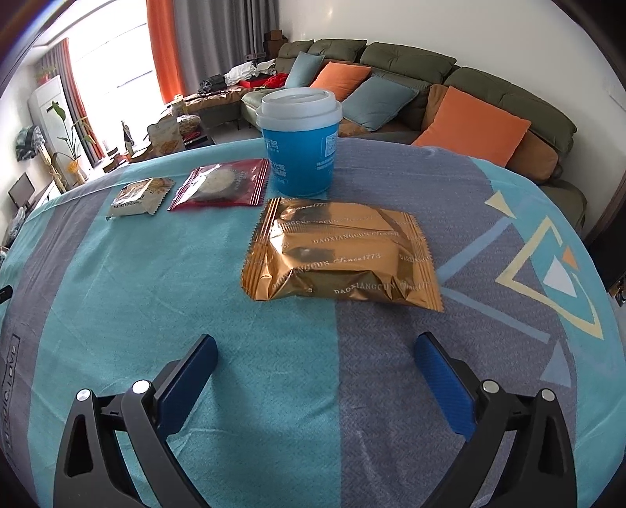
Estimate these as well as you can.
<question>Next: point (169, 120) or the red wrapper at (223, 186), which is closer to the camera?</question>
<answer>red wrapper at (223, 186)</answer>
<question>What is the Euclidean distance between the small beige wrapper at (139, 192) and point (368, 466), in mm? Digits only.</question>
<answer>251</answer>
<question>What is the Euclidean distance between the white lid at (299, 107) and the red wrapper at (223, 186), in mm? Digits only.</question>
<answer>91</answer>
<question>i need the depth for point (119, 374)
Give it in mm. Digits only.</question>
<answer>91</answer>
<question>How far does the white lid at (299, 107) lie from the point of view of this shot, in mm? Digits only.</question>
<answer>116</answer>
<question>Tell which is farther away: the small beige wrapper at (139, 192) or the gold foil snack packet at (340, 254).</question>
<answer>small beige wrapper</answer>
